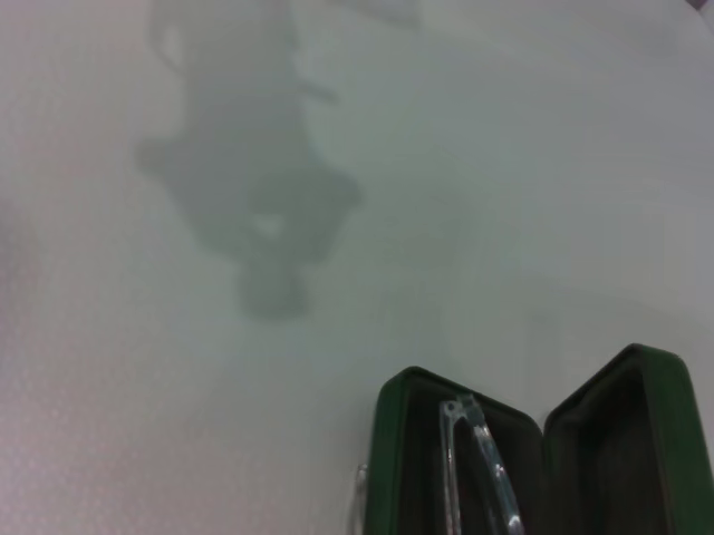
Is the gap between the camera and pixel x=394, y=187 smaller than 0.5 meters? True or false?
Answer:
true
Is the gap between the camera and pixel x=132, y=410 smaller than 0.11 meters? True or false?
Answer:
false
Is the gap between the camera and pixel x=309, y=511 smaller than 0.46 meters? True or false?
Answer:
true
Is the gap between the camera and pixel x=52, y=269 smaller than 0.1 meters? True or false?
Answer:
false
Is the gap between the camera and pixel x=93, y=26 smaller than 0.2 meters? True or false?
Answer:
false
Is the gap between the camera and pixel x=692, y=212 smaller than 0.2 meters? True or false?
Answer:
false
